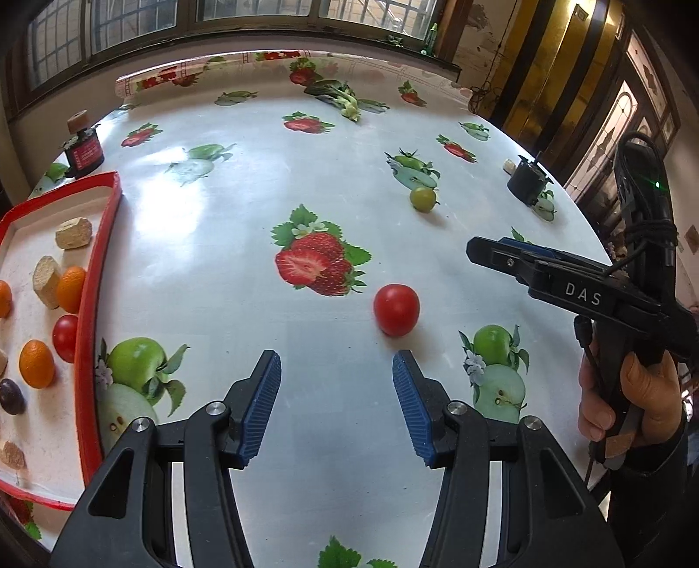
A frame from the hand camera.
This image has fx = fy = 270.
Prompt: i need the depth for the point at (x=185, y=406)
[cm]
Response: 13.0 centimetres

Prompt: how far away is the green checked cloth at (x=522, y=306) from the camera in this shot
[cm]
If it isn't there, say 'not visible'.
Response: not visible

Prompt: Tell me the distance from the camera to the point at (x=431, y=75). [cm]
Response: 49.4 centimetres

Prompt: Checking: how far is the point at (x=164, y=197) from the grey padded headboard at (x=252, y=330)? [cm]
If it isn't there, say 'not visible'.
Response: not visible

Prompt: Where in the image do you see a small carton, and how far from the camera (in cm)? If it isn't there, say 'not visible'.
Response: not visible

